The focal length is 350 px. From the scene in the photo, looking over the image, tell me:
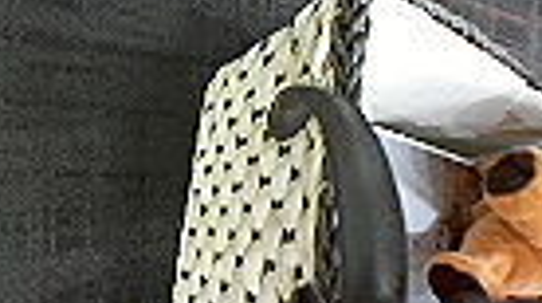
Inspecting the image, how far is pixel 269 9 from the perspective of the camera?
1.479 ft

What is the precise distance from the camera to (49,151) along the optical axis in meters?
0.316

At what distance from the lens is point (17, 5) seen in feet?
0.981

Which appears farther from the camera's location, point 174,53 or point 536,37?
point 536,37

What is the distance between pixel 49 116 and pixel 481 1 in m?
0.789

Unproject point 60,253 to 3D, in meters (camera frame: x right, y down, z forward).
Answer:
(-0.198, 0.096, 0.325)

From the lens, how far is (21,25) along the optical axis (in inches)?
11.85

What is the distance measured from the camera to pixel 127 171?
0.354 meters

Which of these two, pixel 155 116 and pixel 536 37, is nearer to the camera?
pixel 155 116

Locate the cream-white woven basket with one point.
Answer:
(241, 202)

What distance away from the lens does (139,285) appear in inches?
14.43

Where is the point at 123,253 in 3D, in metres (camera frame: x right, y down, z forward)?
(-0.151, 0.105, 0.356)

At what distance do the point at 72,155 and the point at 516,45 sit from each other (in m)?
0.899

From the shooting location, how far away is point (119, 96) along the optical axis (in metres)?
0.347

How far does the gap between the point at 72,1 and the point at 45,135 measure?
127 mm

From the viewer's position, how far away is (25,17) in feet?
0.991

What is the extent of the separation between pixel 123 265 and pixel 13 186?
12.6 cm
